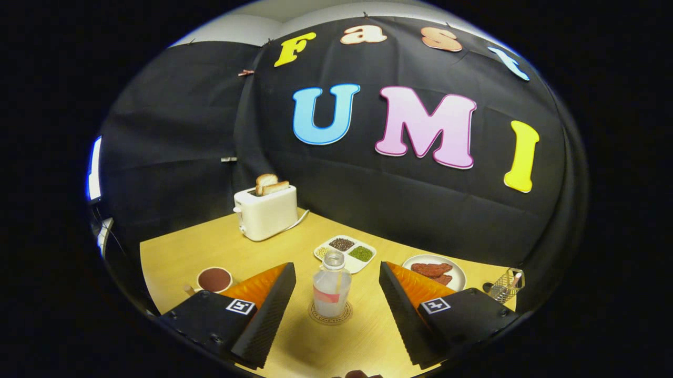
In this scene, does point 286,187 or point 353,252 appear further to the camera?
point 286,187

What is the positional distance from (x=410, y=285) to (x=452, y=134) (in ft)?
1.695

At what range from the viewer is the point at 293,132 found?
71.3cm

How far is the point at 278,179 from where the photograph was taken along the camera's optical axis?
849 millimetres

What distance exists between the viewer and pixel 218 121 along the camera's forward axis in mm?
791

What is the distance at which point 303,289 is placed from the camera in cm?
31.9

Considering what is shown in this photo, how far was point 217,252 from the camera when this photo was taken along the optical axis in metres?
0.399

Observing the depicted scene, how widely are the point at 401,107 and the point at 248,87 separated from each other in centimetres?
100.2

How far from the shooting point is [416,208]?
0.532 m

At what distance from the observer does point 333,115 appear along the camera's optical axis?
58.8cm

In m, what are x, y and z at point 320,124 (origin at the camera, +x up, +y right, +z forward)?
(0.327, -0.082, 0.626)

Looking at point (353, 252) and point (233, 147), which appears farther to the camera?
point (233, 147)

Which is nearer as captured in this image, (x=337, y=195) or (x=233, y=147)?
(x=337, y=195)

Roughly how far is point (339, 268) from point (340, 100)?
62.8 cm

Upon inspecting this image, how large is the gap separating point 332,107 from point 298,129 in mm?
192

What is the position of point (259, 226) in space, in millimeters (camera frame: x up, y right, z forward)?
(-106, -250, 479)

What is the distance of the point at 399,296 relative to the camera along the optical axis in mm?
88
